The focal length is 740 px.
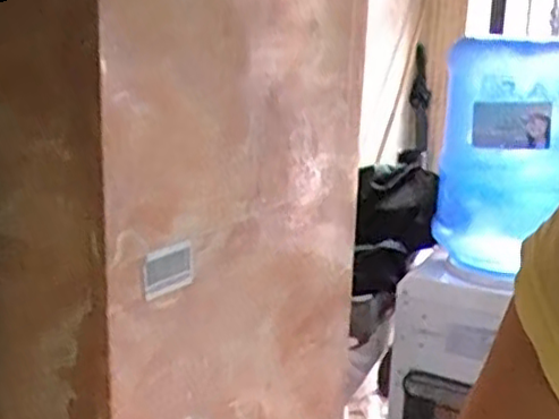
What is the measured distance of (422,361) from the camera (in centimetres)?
131.6

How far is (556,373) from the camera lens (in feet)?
0.836

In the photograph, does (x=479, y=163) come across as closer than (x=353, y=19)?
No

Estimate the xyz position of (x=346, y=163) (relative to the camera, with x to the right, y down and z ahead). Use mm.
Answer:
(77, -53, 856)

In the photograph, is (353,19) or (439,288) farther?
(439,288)

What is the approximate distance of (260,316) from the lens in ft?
2.450

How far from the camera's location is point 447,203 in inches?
52.02

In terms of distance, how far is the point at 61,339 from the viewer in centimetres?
58.9

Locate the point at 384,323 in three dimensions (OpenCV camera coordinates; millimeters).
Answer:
(197, 213, 1392)

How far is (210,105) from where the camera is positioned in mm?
630

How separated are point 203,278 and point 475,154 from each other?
0.785 meters

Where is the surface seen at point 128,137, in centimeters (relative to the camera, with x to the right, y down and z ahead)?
(-11.3, -5.4, 55.6)

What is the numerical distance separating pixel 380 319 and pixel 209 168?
795 mm

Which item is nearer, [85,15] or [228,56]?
[85,15]

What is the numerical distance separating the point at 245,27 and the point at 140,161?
0.555ft

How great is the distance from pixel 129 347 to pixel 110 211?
11.2cm

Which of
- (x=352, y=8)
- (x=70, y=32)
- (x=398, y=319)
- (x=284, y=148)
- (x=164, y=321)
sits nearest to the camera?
(x=70, y=32)

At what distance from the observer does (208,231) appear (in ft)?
2.129

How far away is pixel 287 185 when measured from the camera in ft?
2.458

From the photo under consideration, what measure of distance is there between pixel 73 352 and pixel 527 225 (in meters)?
0.991

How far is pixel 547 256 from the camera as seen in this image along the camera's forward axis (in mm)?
263

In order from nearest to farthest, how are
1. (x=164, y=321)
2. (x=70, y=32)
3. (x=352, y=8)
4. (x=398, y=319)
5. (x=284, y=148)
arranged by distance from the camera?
(x=70, y=32) → (x=164, y=321) → (x=284, y=148) → (x=352, y=8) → (x=398, y=319)

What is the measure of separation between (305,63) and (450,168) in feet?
2.064
